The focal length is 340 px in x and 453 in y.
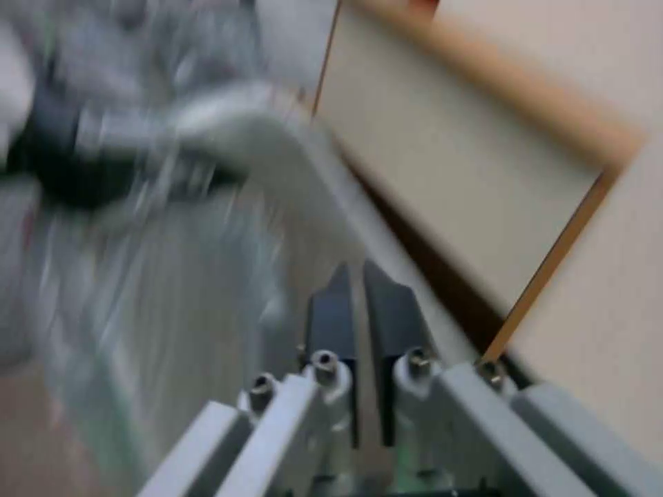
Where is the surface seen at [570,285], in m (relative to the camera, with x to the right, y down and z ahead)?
(0.464, 0.050, 0.650)

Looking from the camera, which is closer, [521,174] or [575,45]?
[521,174]

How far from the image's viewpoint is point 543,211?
363 millimetres

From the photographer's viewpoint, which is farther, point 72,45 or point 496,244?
point 72,45

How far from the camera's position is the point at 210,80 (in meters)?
0.935

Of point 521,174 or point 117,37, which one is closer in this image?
point 521,174

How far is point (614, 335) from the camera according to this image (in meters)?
0.619

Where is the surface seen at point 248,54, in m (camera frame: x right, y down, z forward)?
(-0.252, -0.441, 1.003)

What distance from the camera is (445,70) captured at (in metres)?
0.405

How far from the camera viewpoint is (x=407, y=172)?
1.561ft

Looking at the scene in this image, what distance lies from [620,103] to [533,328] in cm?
35.3

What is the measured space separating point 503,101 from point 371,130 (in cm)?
19.1

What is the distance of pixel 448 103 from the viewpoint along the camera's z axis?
1.352 feet

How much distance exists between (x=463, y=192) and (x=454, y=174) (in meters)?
0.020

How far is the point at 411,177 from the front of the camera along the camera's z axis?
1.553 feet

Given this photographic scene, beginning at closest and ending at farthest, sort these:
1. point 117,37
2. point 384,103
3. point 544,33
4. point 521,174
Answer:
point 521,174, point 384,103, point 544,33, point 117,37

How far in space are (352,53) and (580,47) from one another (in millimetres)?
402

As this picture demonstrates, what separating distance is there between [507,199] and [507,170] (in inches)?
0.96

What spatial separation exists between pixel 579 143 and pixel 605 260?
0.398 meters

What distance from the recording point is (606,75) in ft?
1.815

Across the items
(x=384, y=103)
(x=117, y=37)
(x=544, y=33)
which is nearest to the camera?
(x=384, y=103)

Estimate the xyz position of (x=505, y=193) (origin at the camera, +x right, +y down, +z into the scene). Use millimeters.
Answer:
(199, -50, 387)

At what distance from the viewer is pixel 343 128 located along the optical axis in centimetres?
54.3
